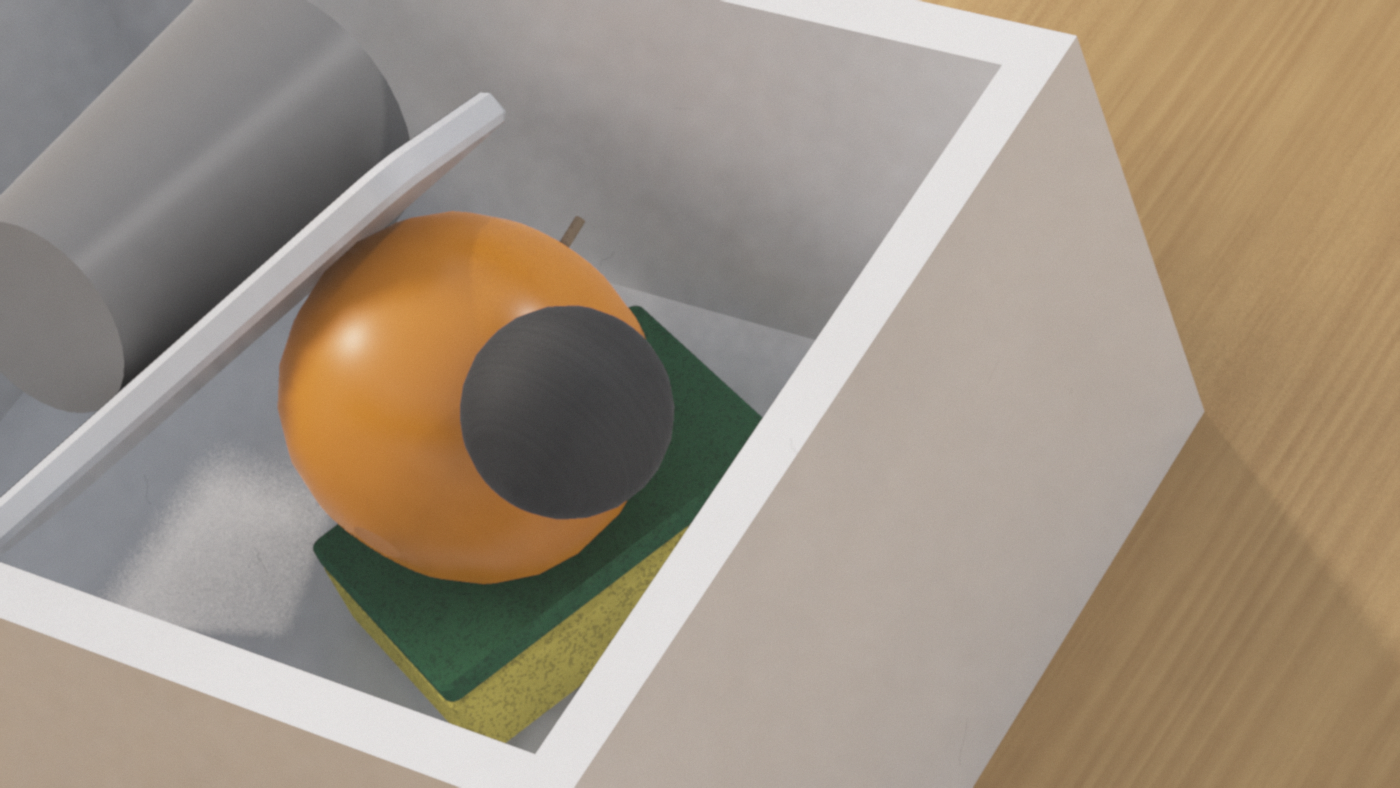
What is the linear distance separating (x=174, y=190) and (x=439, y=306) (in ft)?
0.238

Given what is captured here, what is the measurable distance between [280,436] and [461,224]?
0.142m

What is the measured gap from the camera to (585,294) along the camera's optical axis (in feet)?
2.880

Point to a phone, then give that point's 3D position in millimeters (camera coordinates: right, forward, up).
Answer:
(243, 317), at (-95, 875, 16)

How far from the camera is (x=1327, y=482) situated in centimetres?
90.7

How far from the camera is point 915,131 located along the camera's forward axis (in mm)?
882

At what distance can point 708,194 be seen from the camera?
37.36 inches

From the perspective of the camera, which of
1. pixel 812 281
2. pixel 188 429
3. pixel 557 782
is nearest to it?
pixel 557 782

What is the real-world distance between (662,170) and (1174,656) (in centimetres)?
16.4

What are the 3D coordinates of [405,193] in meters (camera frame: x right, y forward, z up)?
(-0.061, 0.867, 0.041)

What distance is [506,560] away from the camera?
0.882 meters

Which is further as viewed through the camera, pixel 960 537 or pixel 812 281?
pixel 812 281

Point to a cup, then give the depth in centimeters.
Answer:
(181, 189), 89.9 centimeters

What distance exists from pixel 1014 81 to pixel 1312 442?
0.125 meters

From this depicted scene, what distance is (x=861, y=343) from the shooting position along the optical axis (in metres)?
0.808

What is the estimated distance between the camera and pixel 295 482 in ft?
3.270

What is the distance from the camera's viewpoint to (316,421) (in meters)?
0.874

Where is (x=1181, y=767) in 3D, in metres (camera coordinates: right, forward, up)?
(0.099, 0.870, -0.077)

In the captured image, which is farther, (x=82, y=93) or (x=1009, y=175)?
(x=82, y=93)
